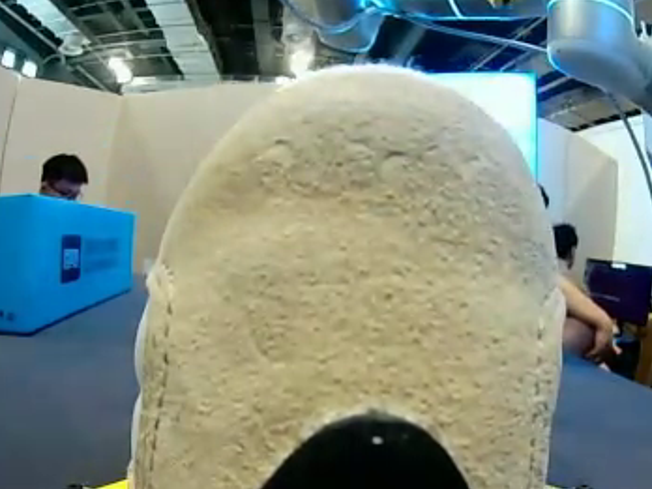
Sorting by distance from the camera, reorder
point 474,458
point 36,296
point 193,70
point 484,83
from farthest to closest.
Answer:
point 193,70
point 484,83
point 36,296
point 474,458

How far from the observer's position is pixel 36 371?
226mm

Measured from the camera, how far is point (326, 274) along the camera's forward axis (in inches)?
2.59

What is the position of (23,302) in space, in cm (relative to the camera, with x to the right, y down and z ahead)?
(-30.2, 4.2, 30.8)

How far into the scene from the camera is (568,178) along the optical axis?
2352 millimetres

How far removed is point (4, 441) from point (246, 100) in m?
2.529

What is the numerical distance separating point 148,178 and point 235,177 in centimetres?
263.6

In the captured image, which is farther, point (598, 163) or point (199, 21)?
point (199, 21)

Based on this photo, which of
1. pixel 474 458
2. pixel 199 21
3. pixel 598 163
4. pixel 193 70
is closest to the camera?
pixel 474 458

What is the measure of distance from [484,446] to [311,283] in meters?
0.041

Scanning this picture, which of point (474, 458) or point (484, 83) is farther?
point (484, 83)

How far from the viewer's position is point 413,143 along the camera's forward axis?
0.071 meters

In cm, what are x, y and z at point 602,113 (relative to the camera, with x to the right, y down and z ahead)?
(267.2, -144.4, 308.2)

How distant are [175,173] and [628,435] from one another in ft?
8.470

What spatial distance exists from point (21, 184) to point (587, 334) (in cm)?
295.2

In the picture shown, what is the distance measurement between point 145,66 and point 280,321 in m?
6.027

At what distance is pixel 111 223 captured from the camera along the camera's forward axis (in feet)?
1.792

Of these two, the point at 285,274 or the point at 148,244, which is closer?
the point at 285,274

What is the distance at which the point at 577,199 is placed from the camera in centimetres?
238.4

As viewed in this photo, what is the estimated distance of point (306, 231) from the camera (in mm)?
68

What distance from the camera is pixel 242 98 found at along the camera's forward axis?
2414 mm

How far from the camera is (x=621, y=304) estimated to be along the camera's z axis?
197.6cm

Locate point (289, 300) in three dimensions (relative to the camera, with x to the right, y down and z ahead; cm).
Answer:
(-0.6, 0.9, 6.5)
